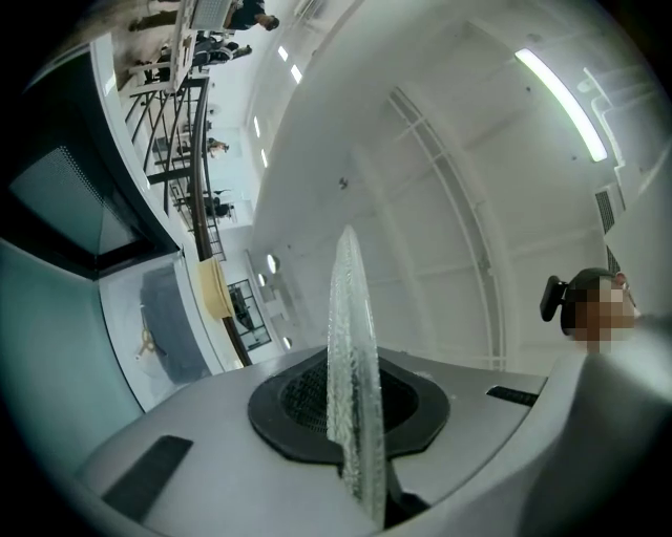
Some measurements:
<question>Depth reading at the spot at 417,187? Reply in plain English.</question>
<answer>About 1.99 metres.</answer>
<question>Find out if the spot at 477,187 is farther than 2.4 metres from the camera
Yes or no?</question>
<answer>No</answer>
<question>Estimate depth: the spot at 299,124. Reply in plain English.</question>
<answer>Depth: 1.95 metres.</answer>
